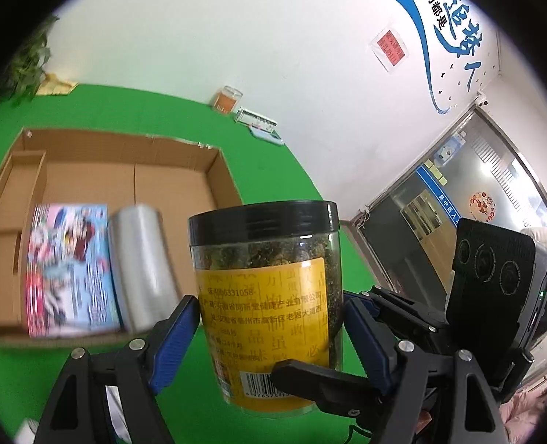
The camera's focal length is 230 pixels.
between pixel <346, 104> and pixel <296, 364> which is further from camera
Probably pixel <346, 104>.
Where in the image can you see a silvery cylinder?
<141, 265>
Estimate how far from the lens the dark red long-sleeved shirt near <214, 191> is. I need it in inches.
I don't see any dark red long-sleeved shirt in this image.
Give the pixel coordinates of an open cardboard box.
<122, 140>
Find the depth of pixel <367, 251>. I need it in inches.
Estimated at 94.9 in.
